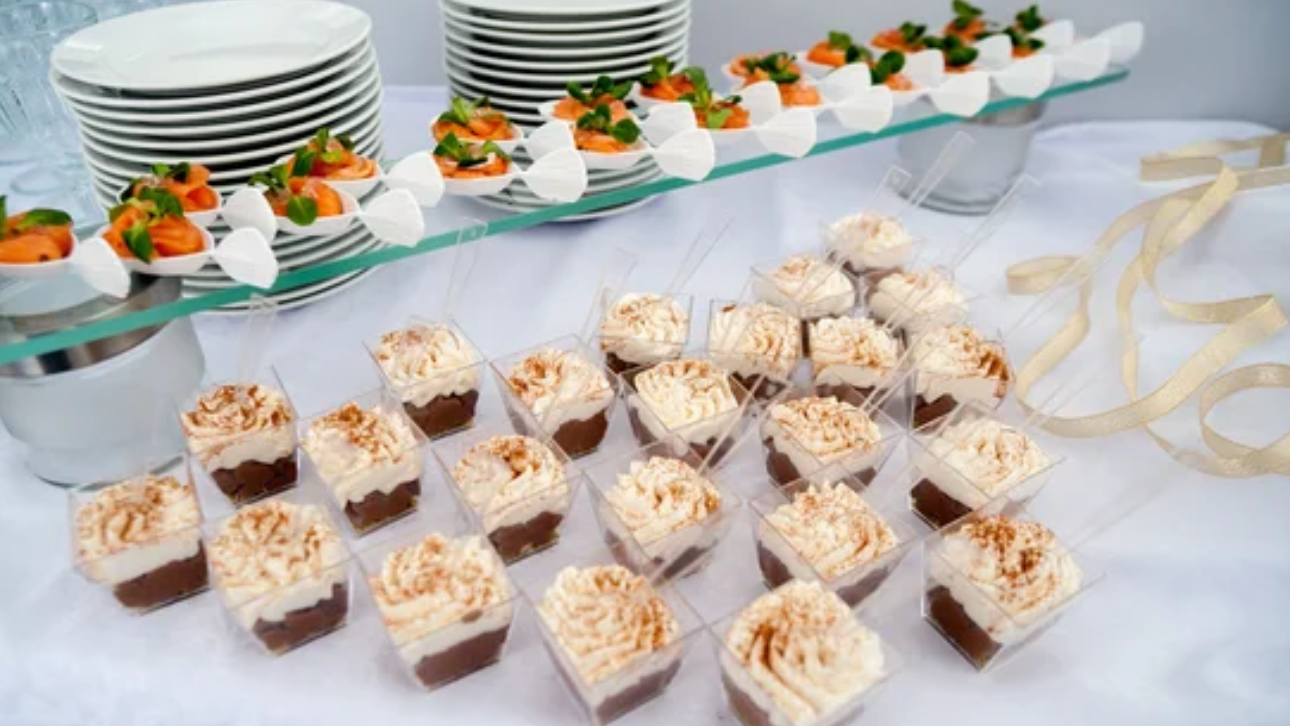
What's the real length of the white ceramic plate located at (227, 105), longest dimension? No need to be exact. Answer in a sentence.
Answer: The object referred to as the white ceramic plate located at (227, 105) is roughly 0.16 m long.
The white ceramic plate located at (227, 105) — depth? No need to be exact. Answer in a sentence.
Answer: Measured from the camera, the white ceramic plate located at (227, 105) is 0.57 m away.
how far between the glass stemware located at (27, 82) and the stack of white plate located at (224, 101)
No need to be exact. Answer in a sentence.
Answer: The Euclidean distance from the glass stemware located at (27, 82) to the stack of white plate located at (224, 101) measures 0.23 m.
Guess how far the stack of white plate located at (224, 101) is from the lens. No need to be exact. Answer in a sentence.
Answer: In camera coordinates, the stack of white plate located at (224, 101) has a depth of 0.56 m.
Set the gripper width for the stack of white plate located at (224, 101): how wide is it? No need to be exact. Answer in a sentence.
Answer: The width across the stack of white plate located at (224, 101) works out to 0.18 m.
